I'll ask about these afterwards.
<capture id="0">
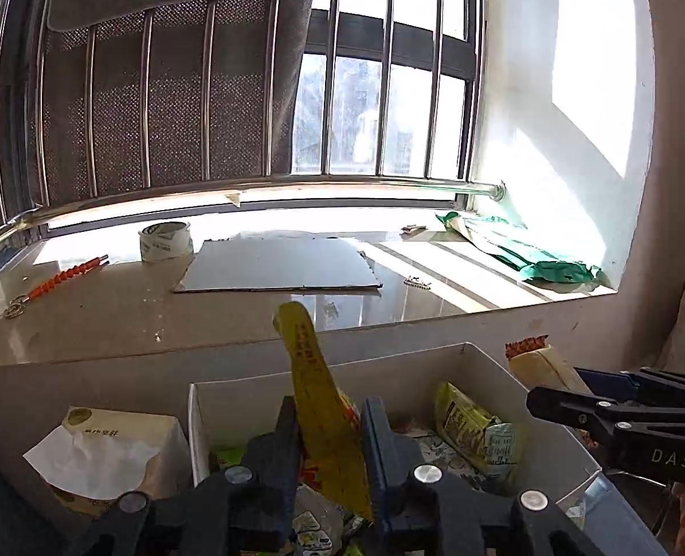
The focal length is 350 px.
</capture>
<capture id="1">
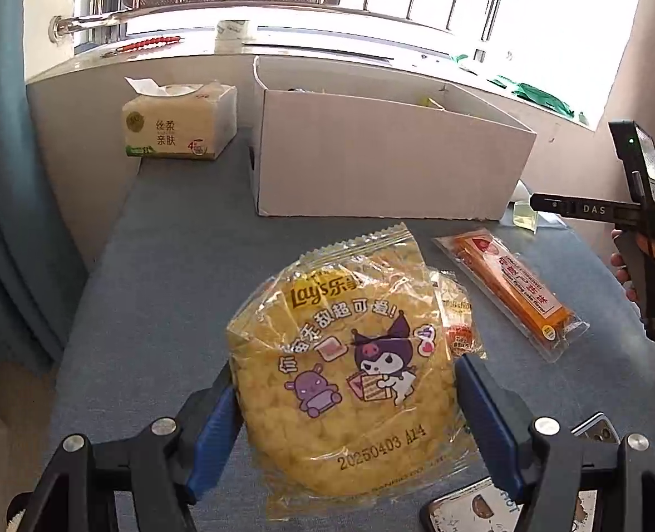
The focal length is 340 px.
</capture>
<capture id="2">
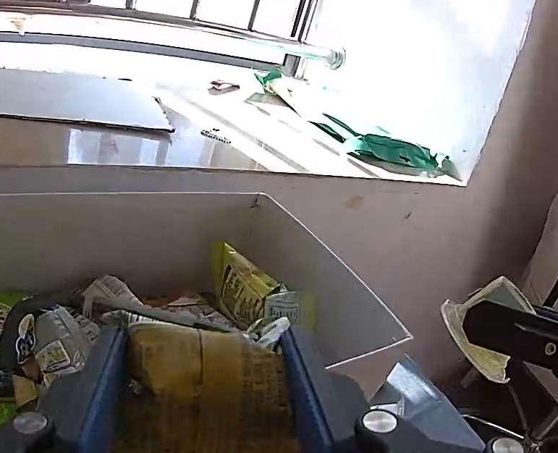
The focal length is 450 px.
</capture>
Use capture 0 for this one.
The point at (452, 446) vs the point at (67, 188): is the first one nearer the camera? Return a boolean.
true

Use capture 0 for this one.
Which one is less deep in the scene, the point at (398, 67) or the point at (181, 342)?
the point at (181, 342)

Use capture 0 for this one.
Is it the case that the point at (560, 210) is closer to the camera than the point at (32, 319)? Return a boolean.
false

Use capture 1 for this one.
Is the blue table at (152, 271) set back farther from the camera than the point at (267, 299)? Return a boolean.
true

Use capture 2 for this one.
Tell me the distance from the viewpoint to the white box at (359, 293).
approx. 0.341 m

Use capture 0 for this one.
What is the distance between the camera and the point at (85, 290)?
approx. 0.424 m

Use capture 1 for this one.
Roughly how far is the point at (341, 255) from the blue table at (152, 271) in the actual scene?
approx. 0.189 m

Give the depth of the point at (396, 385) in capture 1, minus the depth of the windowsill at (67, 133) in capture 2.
-0.313 m

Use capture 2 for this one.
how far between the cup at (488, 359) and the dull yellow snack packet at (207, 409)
approx. 0.131 m

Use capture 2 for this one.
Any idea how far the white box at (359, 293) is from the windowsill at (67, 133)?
approx. 0.322 m

